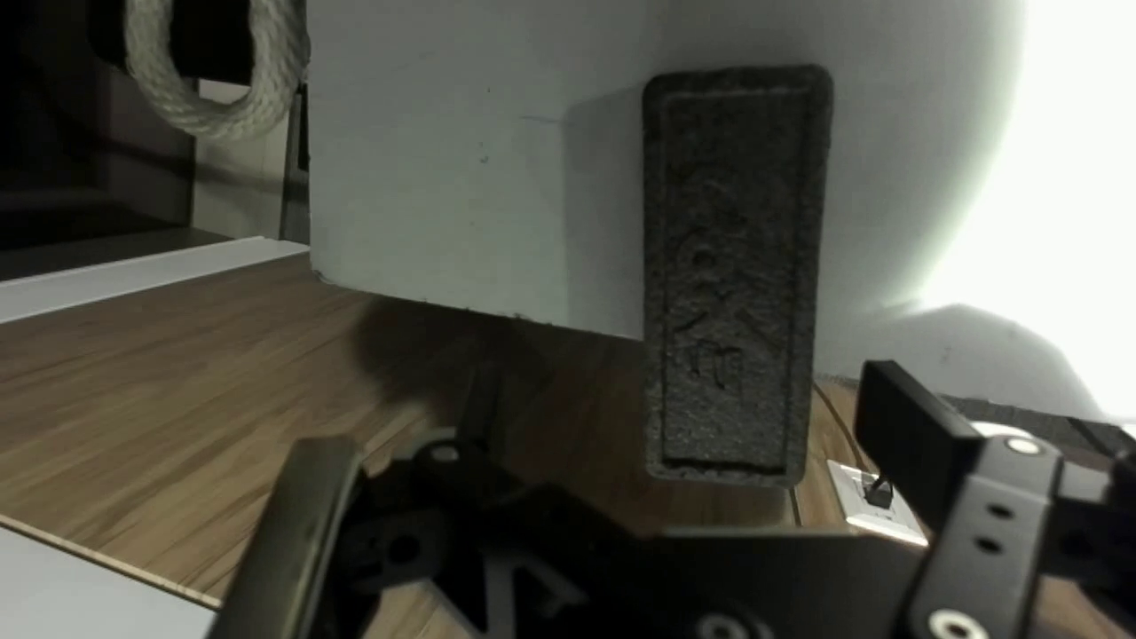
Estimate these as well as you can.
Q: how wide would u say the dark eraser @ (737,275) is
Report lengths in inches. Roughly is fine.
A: 2
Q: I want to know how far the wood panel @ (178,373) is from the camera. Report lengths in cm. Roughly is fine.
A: 72
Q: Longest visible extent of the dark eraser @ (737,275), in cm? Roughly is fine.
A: 12
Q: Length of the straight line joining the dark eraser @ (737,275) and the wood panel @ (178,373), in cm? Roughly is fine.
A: 72
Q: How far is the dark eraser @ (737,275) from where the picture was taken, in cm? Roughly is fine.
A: 18
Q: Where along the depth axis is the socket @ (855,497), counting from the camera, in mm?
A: 754
